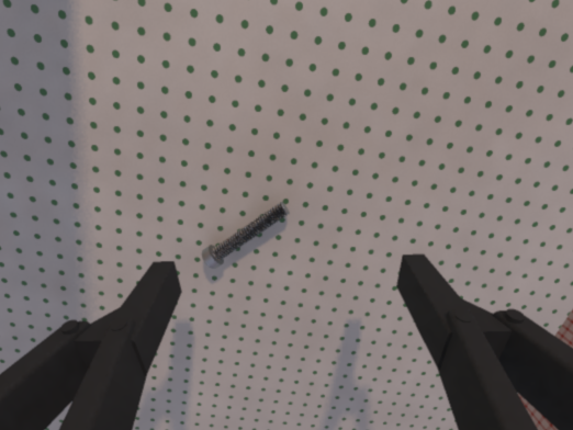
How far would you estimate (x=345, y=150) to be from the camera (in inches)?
6.06

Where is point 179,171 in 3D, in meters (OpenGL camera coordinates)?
(-0.054, 0.022, -0.154)

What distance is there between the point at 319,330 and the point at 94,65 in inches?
7.29

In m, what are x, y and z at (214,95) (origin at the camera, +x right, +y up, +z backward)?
(-0.033, 0.055, -0.142)

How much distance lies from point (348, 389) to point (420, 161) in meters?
0.163

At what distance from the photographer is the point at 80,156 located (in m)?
0.149

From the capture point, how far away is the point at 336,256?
17.6 cm

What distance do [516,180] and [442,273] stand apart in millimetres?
63

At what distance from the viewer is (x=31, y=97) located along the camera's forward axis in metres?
0.139

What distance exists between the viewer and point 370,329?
0.196 metres

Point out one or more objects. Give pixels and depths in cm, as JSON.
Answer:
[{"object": "bolt", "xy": [245, 235], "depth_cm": 15.7}]

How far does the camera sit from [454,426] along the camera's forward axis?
0.234m

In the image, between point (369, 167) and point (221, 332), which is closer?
point (369, 167)

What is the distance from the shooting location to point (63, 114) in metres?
0.142

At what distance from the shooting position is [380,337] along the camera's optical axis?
199 millimetres

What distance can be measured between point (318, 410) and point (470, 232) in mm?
163
